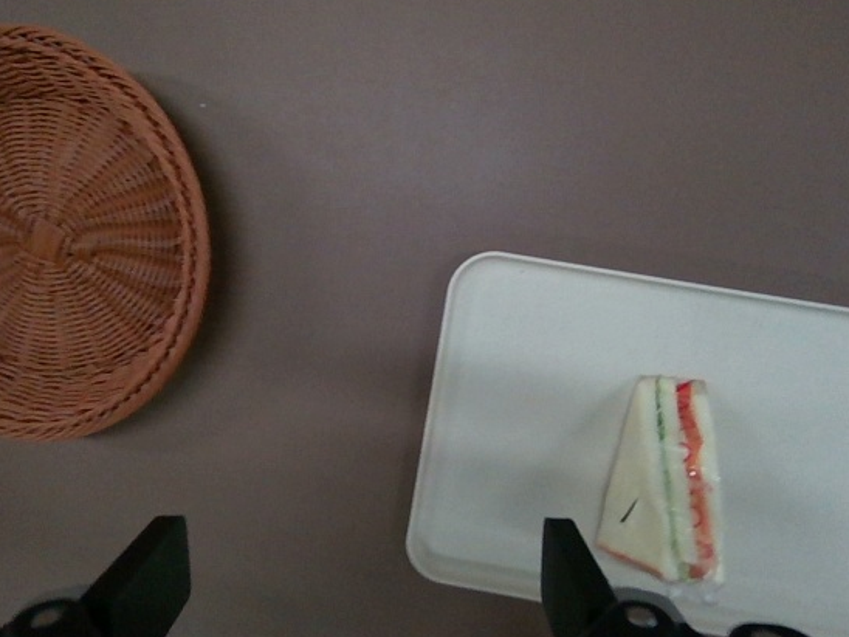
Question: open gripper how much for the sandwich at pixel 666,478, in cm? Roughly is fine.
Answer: 8cm

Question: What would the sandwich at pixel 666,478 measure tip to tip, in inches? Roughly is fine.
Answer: 6in

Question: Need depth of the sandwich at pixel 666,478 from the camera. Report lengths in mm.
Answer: 419mm

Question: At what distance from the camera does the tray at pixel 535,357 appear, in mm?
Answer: 456mm

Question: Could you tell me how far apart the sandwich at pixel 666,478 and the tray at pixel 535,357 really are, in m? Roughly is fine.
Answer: 0.12m

